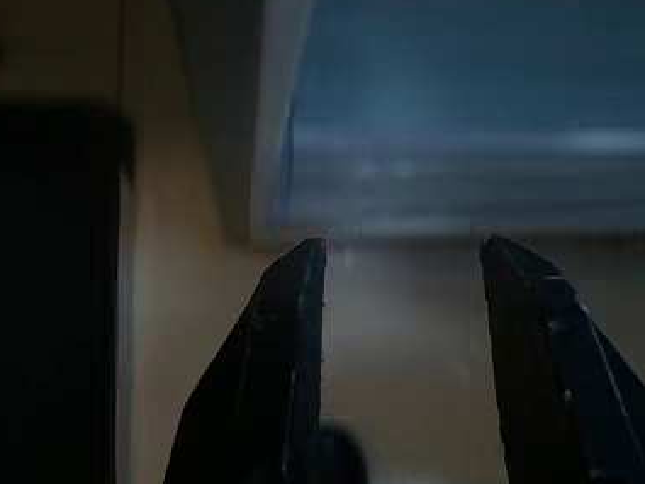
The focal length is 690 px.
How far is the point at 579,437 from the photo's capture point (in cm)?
6.9

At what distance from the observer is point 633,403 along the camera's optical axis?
0.07 m

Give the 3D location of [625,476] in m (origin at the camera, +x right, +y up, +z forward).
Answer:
(0.029, -0.023, 0.066)

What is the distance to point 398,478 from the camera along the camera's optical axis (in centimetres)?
63.2

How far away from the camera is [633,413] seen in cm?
7.2

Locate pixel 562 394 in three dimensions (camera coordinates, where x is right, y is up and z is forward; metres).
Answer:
(0.026, -0.016, 0.074)

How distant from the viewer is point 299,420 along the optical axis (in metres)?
0.08

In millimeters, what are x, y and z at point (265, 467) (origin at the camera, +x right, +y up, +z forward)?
(-6, -22, 71)

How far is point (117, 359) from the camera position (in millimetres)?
616

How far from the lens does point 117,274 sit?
2.019 feet

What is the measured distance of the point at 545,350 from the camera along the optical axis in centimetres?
7.8

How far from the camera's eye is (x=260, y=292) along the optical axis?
9.0 cm
